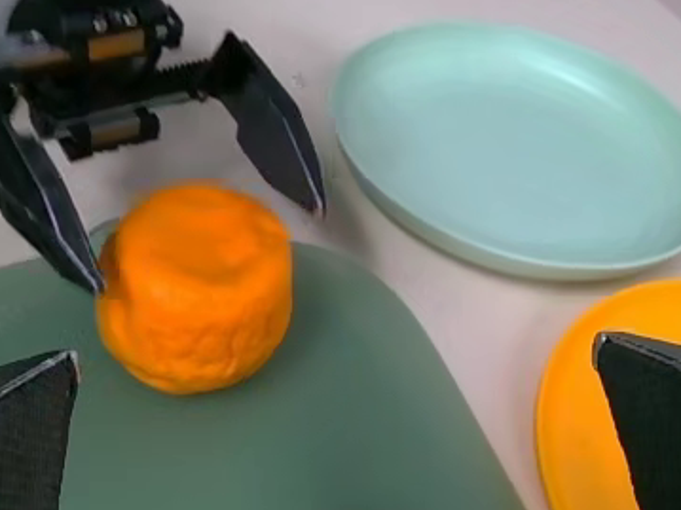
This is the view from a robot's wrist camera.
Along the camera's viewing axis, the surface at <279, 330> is 252 mm out.
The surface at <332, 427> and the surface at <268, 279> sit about 65 mm from each other.
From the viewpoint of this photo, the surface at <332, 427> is 266 mm away.
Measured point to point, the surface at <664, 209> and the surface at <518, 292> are 111 mm apart.
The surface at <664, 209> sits 396 mm from the camera.
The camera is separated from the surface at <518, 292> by 335 mm.
